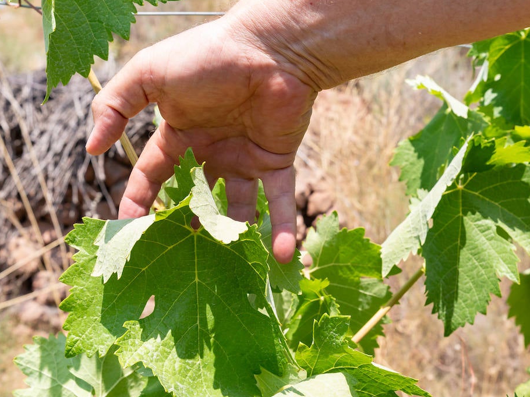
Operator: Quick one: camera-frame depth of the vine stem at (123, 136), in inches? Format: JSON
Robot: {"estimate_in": 18.1}
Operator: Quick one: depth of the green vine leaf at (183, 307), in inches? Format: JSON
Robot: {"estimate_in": 15.7}
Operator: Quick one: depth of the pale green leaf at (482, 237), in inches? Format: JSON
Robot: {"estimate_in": 19.4}
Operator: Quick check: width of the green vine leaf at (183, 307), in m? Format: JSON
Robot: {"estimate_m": 0.122}
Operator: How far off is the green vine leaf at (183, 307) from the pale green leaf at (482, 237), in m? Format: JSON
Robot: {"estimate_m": 0.206}
